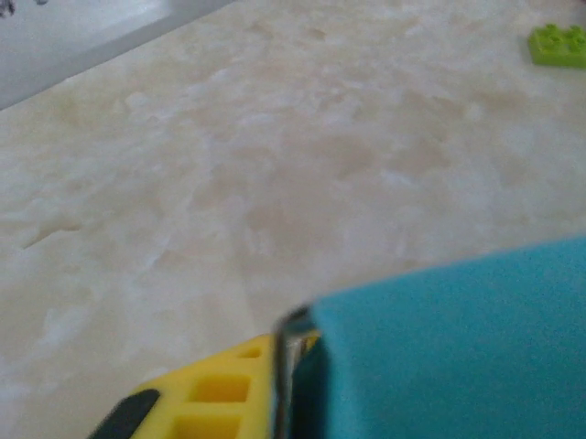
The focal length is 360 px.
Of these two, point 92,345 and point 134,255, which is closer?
point 92,345

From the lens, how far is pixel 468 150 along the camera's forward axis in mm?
210

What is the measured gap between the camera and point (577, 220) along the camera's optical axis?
0.602 ft

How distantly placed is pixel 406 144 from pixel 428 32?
124 millimetres

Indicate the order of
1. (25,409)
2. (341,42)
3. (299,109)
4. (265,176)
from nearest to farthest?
(25,409) < (265,176) < (299,109) < (341,42)

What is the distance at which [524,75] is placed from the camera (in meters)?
0.25

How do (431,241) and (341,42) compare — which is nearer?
(431,241)

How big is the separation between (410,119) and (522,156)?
0.07m

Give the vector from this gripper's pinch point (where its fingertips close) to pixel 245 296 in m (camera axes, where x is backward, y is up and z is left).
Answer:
(-0.072, 0.000, 0.020)

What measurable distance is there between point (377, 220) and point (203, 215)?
0.09 meters

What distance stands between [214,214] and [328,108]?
103mm

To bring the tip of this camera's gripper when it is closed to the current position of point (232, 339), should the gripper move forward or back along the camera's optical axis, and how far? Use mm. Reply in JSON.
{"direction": "forward", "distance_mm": 62}

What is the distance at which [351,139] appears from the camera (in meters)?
0.22

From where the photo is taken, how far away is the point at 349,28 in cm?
27.8

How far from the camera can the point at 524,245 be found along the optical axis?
0.18m

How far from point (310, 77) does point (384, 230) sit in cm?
12.8

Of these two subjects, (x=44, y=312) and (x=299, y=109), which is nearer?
(x=44, y=312)

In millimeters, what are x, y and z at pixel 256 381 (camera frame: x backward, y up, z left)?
(-68, -30, 6)

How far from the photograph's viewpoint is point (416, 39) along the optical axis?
0.885 ft

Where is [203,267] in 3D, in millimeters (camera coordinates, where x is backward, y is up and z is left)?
(-174, -22, 40)

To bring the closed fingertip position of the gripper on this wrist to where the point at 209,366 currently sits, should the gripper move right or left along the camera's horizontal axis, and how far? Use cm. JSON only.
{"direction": "left", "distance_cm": 1.7}

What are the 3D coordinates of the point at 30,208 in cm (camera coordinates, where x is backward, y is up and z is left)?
(-19.3, 0.7, 13.9)

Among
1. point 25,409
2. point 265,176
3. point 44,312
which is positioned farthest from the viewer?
point 265,176

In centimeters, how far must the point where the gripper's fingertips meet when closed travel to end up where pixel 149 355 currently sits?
8.6

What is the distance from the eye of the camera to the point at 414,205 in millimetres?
190

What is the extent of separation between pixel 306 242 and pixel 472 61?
0.624ft

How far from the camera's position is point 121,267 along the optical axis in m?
0.17
